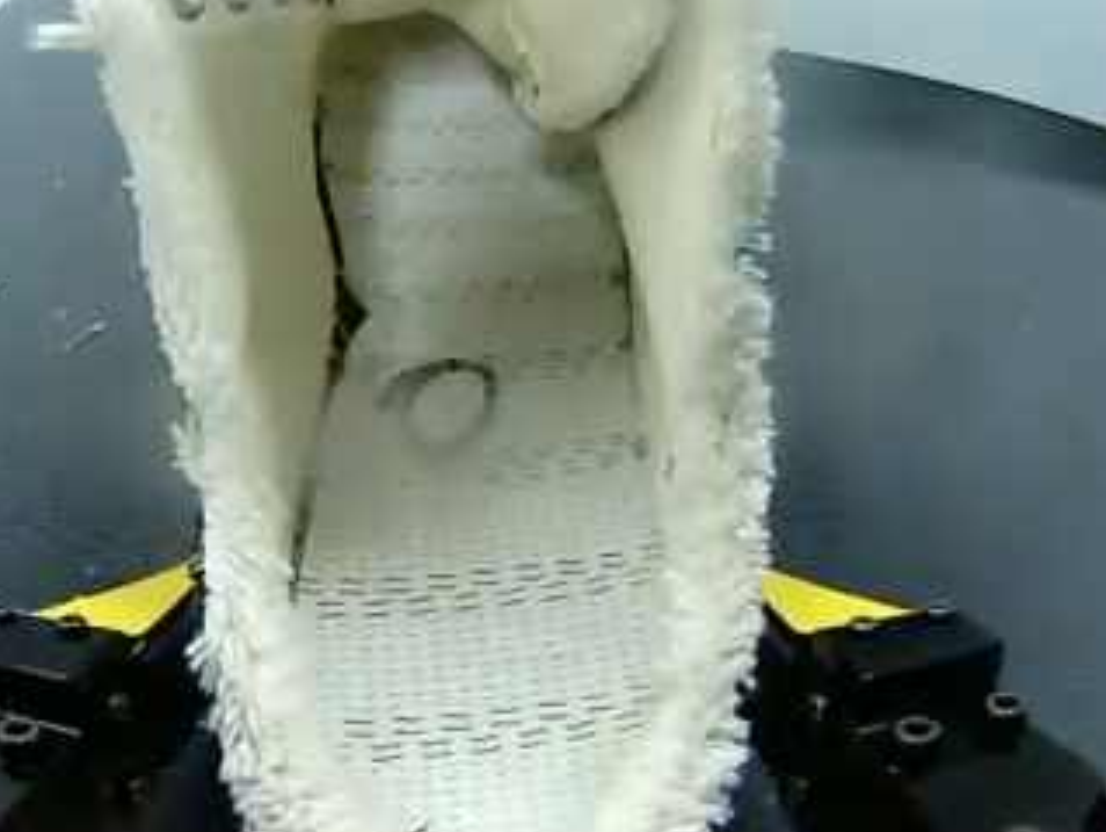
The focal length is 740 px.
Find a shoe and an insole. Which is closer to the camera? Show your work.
Shoe: pixel (439, 88), depth ≈ 15.5 cm
Insole: pixel (478, 565), depth ≈ 11.6 cm
Compare the depths: 11.6 < 15.5
Closer to the camera: insole
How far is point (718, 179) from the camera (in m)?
0.083
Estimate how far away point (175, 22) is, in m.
0.089
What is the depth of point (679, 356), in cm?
8.8
